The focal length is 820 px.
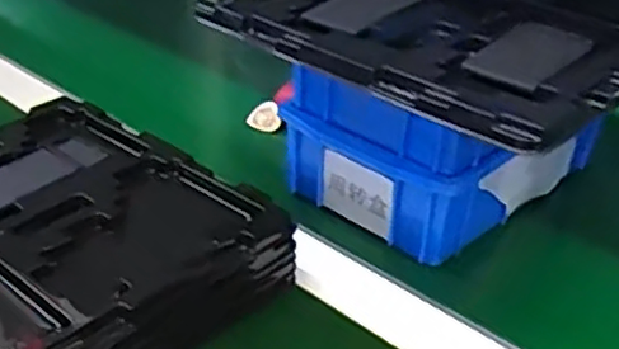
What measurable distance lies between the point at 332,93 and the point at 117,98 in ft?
3.231

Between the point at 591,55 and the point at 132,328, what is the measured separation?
0.851ft

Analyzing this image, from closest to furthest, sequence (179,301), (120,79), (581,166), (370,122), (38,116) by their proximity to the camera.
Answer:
(179,301) < (370,122) < (38,116) < (581,166) < (120,79)

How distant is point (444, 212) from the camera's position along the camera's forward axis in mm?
472

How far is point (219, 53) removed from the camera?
119.4 centimetres

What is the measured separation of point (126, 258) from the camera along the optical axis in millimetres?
446

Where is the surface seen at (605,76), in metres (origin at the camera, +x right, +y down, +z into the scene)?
(0.135, -0.044, 0.406)

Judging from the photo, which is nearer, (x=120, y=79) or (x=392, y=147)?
(x=392, y=147)

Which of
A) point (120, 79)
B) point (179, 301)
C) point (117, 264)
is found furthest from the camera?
point (120, 79)

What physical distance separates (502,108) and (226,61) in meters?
0.850

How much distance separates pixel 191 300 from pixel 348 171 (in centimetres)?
15.4

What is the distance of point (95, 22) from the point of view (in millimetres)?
1410

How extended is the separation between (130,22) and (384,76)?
1090mm

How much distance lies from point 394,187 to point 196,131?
85.5 centimetres

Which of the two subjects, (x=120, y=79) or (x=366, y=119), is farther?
(x=120, y=79)

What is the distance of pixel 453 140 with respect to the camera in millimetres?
455

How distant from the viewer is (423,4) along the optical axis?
0.480 meters

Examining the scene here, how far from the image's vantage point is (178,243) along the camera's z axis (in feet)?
1.576

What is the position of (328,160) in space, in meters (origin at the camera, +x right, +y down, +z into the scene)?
(0.011, -0.008, 0.516)

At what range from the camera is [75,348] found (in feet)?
1.169

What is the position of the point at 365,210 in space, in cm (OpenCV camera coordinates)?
(3.4, 2.3, 51.6)

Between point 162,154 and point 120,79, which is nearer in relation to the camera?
point 162,154

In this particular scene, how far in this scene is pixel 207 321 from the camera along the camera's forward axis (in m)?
0.411
